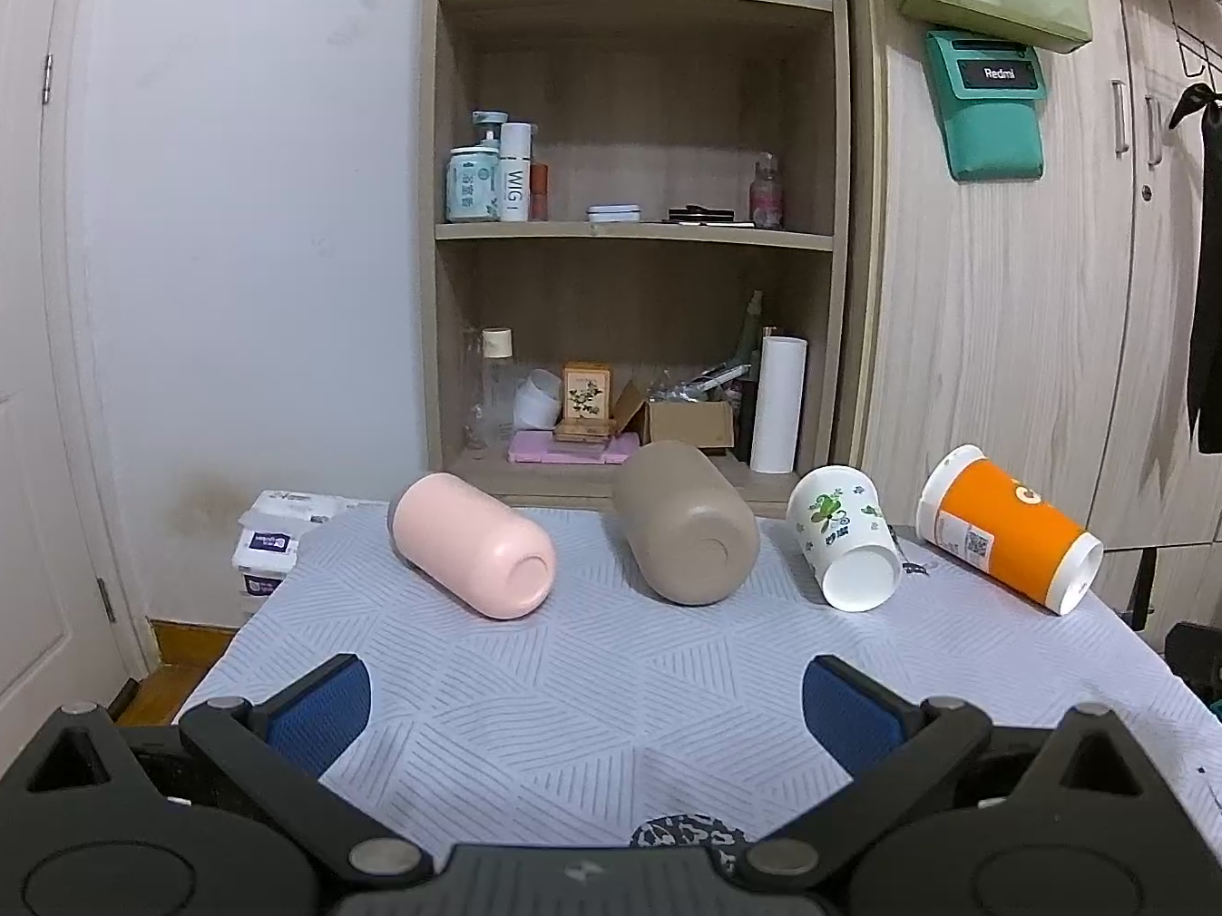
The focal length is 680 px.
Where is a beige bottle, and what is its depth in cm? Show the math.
Position in the image: (689, 526)
Edge pixels: (631, 548), (738, 494)
Apparent size = sqrt((738 - 631)^2 + (548 - 494)^2) = 120 px
Actual size: about 7.0 cm
Depth = focal length * actual size / apparent size = 680 * 7.0 / 120 = 39.7 cm
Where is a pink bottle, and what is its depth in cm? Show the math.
Position in the image: (482, 550)
Edge pixels: (446, 587), (502, 503)
Apparent size = sqrt((502 - 446)^2 + (587 - 503)^2) = 101 px
Actual size: about 5.8 cm
Depth = focal length * actual size / apparent size = 680 * 5.8 / 101 = 39.0 cm
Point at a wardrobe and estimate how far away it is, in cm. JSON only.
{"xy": [1031, 313], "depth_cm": 64.9}
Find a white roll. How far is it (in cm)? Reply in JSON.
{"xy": [785, 354], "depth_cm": 81.1}
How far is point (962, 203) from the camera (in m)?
0.611
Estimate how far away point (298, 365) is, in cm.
113.1
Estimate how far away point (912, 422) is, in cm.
71.1
